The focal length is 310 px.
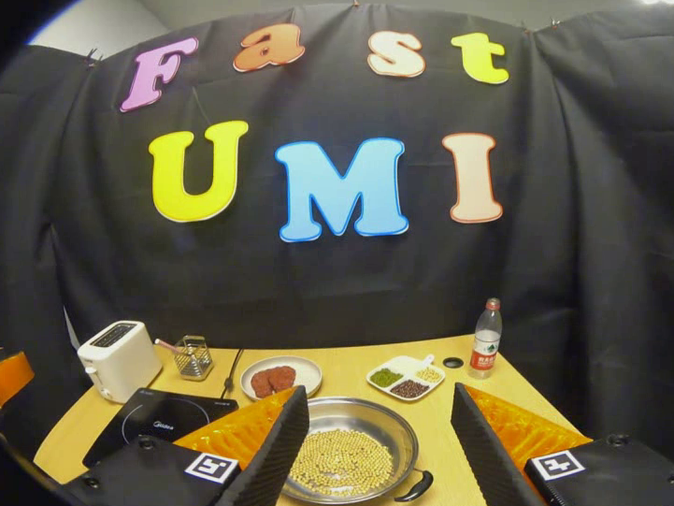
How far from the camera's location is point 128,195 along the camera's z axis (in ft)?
2.648

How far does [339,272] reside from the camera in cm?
84.9

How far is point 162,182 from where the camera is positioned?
0.792m

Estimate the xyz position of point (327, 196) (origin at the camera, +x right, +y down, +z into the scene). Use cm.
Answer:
(-2.8, -17.3, 80.3)

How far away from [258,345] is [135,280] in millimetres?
500

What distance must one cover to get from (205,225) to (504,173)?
906mm

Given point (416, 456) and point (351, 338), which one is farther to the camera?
point (351, 338)

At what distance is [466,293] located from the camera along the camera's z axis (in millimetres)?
854

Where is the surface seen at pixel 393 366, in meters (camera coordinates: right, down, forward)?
(0.137, 0.329, 0.706)

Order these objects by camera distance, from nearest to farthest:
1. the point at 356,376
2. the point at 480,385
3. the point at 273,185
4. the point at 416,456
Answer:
the point at 416,456
the point at 480,385
the point at 356,376
the point at 273,185

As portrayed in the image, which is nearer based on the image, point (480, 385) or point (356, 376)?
point (480, 385)

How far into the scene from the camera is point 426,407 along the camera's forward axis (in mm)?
536

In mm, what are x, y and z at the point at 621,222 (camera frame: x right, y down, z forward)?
(734, -106, 517)

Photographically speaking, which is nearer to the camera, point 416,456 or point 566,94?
point 416,456

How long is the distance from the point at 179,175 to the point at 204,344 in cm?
56.2

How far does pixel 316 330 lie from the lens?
2.895 ft

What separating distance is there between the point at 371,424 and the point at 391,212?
1.974ft

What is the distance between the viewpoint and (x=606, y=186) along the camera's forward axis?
554 millimetres

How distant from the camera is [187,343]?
0.787m

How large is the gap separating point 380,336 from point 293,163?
24.86 inches

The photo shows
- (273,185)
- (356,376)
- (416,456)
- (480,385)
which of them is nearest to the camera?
(416,456)

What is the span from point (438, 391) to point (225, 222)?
0.751 m

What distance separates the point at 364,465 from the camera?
38.6 centimetres
